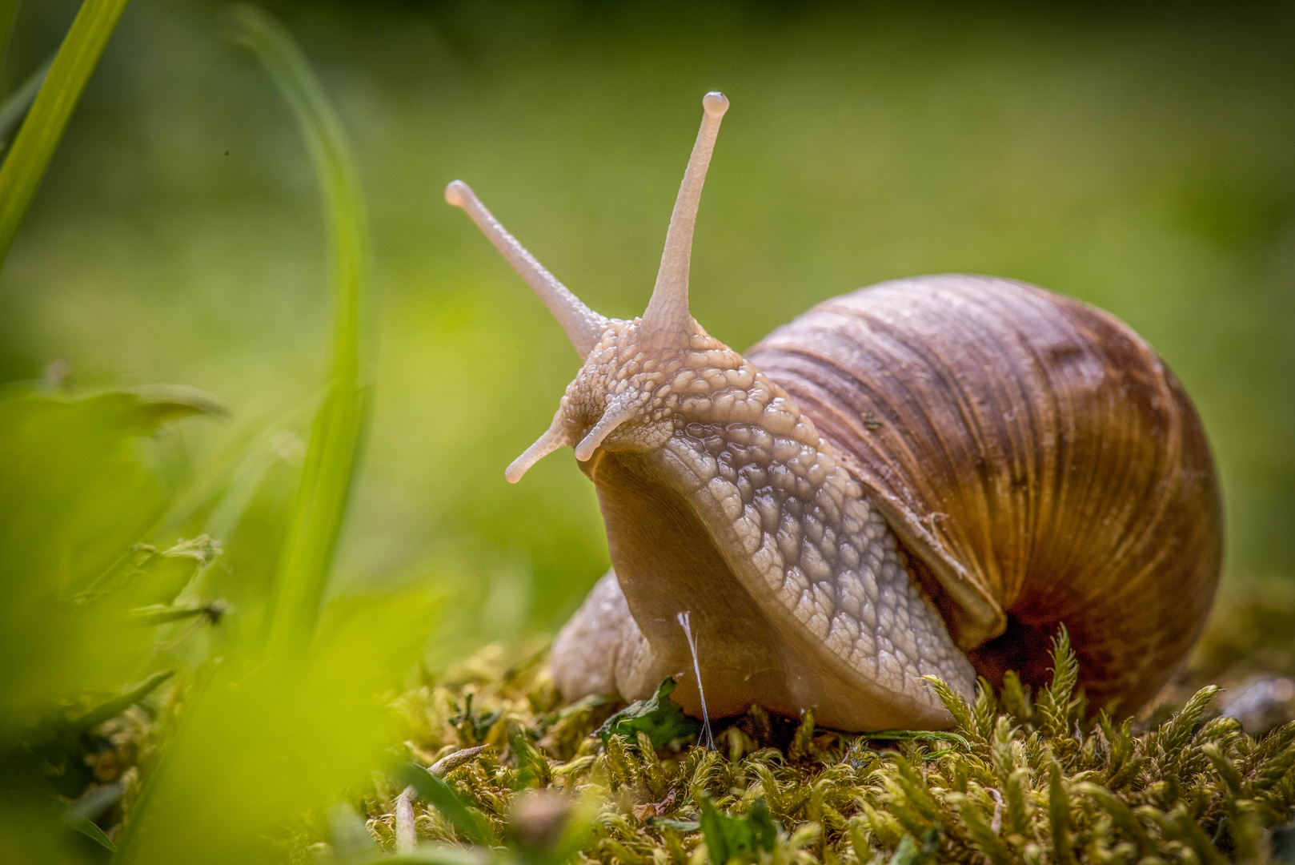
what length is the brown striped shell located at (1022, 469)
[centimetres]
4.0 centimeters
